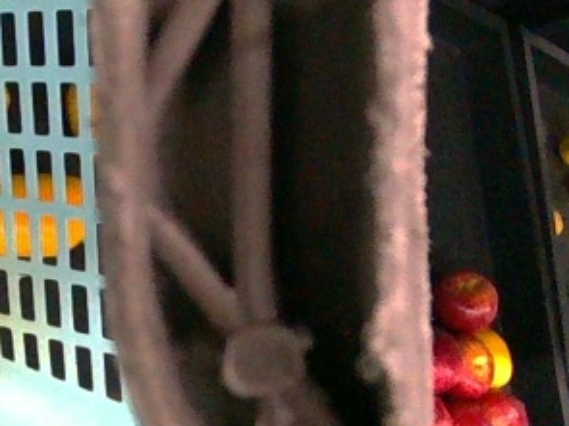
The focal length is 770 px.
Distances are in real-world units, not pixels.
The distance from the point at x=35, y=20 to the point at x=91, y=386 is 13.9 cm.
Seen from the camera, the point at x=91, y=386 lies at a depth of 29.0 cm.
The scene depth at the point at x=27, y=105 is 27.5 cm.
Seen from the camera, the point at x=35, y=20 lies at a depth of 26.6 cm.
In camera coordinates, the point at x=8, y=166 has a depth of 28.8 cm.
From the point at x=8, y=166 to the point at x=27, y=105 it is 2.8 cm.
